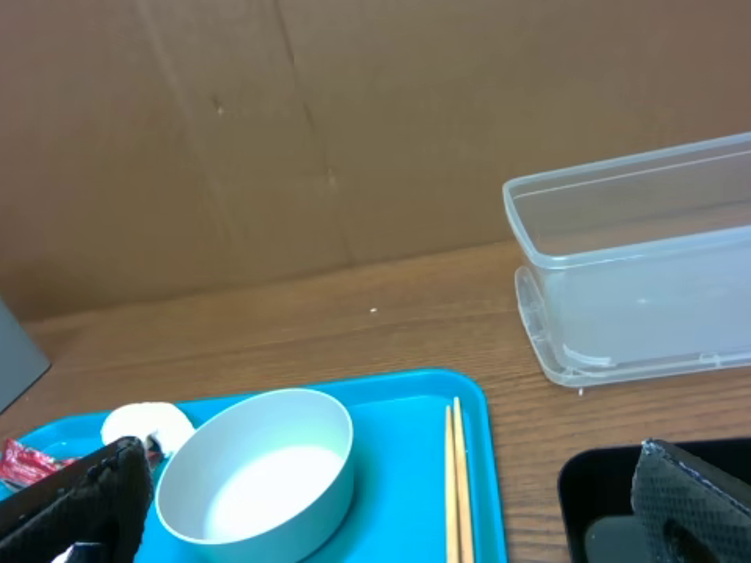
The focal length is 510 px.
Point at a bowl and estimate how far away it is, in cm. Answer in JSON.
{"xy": [254, 498], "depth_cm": 33.6}
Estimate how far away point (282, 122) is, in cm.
58.0
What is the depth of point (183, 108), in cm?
58.2
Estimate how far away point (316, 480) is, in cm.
33.5
